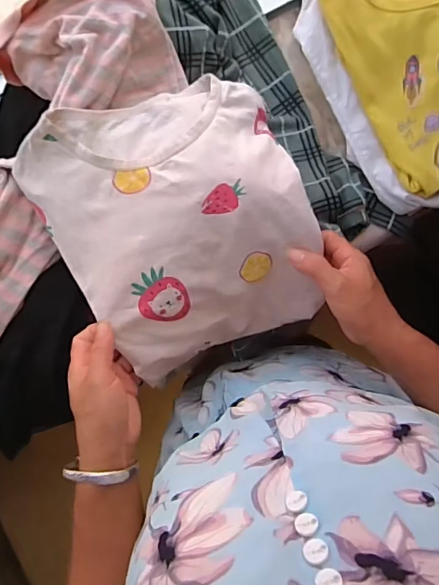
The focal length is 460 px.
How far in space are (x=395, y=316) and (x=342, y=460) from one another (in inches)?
7.97

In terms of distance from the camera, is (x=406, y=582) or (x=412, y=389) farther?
(x=412, y=389)

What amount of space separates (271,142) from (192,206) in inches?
4.82

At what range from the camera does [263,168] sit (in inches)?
17.73

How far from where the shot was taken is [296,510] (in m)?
0.265

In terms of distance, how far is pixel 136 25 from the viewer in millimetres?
461

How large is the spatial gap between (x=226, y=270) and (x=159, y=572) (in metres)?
0.271

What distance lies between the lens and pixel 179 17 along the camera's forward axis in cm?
49.6

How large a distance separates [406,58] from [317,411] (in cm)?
42.0

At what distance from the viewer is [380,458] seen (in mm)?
275

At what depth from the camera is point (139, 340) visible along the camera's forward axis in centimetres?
47.3

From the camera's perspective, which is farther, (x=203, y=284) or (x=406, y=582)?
(x=203, y=284)

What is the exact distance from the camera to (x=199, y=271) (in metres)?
0.456

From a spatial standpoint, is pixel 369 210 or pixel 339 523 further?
pixel 369 210

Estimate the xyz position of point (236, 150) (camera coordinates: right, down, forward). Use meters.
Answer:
(0.016, -0.139, 0.445)

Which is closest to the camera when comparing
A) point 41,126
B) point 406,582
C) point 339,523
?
point 406,582

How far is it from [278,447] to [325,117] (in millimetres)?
407

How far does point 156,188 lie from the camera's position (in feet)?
1.432

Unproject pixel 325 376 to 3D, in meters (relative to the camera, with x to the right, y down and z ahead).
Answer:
(0.113, 0.089, 0.495)

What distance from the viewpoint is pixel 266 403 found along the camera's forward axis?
38.6 centimetres

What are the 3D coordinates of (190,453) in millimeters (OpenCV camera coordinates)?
(-25, 137, 395)

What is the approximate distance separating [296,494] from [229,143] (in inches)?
12.45

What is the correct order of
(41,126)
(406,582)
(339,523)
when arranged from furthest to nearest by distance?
(41,126), (339,523), (406,582)
